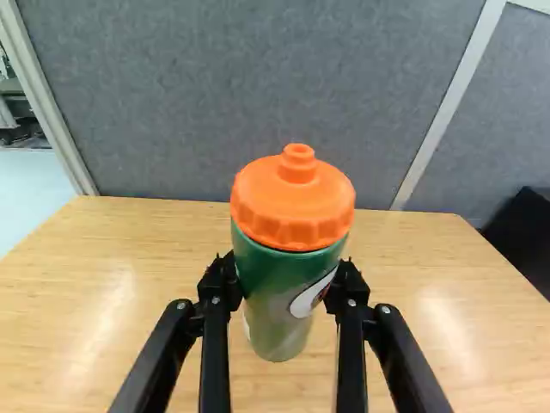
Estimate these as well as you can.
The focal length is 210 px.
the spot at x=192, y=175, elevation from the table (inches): 2.4
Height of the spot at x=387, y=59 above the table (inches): 13.3
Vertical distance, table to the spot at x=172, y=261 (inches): 0.0
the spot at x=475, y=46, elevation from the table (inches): 14.9
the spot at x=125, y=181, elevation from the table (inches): 1.3
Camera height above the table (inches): 12.8
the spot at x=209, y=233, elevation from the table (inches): 0.0
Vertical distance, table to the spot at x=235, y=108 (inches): 8.9
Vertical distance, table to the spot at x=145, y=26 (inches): 13.7
